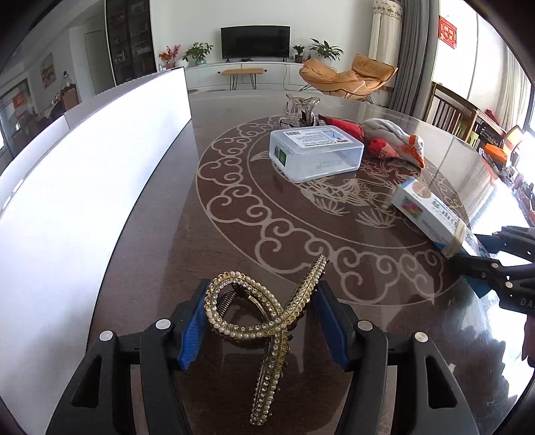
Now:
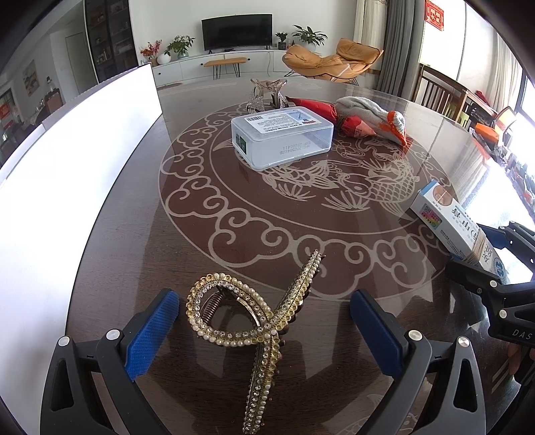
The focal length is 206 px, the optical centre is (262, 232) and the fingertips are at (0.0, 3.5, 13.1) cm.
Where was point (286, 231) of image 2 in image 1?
[326, 242]
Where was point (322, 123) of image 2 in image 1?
[353, 143]
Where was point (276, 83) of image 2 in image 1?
[309, 100]
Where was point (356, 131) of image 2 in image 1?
[382, 152]
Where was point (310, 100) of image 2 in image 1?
[339, 120]
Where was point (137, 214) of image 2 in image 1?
[175, 216]
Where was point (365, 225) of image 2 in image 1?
[392, 240]
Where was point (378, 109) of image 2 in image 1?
[401, 132]
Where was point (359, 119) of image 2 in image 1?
[384, 141]
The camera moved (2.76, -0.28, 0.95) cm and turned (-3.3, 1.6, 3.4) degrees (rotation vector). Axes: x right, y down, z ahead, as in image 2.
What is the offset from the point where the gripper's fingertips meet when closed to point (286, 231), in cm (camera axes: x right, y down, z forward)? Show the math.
Same point in image 1: (326, 242)
Lens distortion: too large to triangulate
Estimated depth ~ 14.0 cm
Right of the camera = (x - centre x) * depth / focal length = (286 - 262) * 14.0 / 206 = 1.6 cm
Down from the camera = (y - centre y) * depth / focal length = (231 - 232) * 14.0 / 206 = -0.1 cm
Offset = (right, down, depth) - fingertips = (1.6, -0.1, 14.0) - (0.0, 3.5, 13.1) = (1.6, -3.6, 0.9) cm
Between the fingers? no
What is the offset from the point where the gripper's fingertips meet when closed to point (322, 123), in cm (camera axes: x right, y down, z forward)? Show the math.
Same point in image 1: (353, 143)
Lens distortion: too large to triangulate
Estimated depth ~ 16.9 cm
Right of the camera ~ 5.7 cm
Down from the camera ~ -10.2 cm
Offset = (right, down, depth) - fingertips = (5.7, -10.2, 16.9) - (0.0, 3.5, 13.1) = (5.7, -13.7, 3.8) cm
Between the fingers? no
